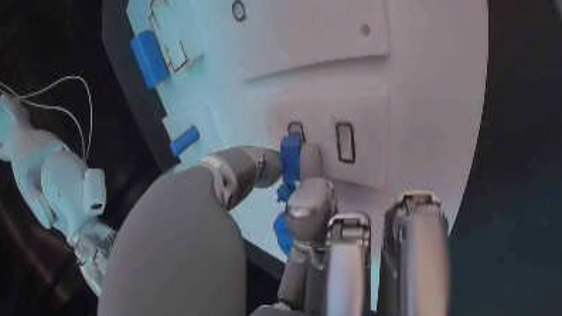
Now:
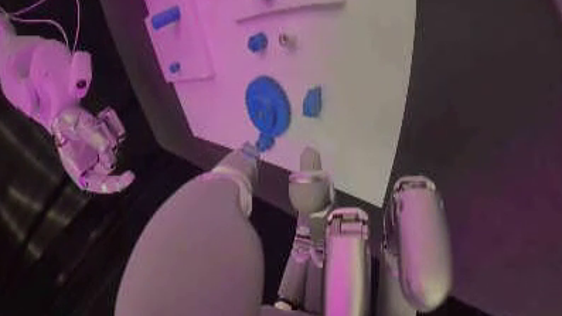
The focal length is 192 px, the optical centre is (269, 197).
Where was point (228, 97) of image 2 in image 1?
[255, 212]
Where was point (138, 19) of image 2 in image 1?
[154, 109]
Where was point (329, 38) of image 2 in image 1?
[365, 206]
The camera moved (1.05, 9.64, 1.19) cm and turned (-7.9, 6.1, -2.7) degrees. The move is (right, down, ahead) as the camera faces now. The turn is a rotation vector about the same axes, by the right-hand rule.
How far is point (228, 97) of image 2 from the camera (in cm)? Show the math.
In image 1: (255, 212)
Lens distortion: too large to triangulate
Depth ≈ 26.5 cm
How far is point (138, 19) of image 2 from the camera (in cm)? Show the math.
In image 1: (154, 109)
Lens distortion: too large to triangulate
Depth ≈ 27.2 cm
